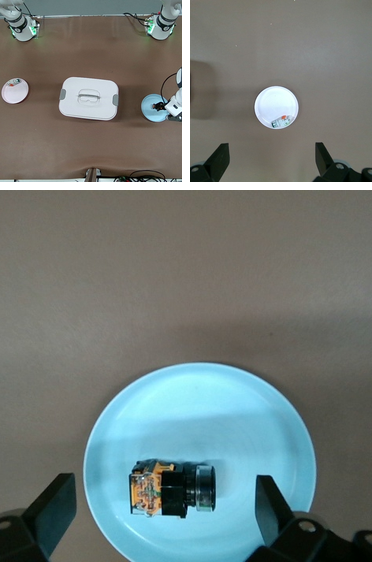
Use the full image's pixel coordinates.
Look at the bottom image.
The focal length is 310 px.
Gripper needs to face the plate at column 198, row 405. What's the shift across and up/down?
2.1 cm right and 3.0 cm up, then it's aligned.
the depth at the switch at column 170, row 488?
I'd say 23.2 cm.
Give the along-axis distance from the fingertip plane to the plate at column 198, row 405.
Around 9.0 cm forward.
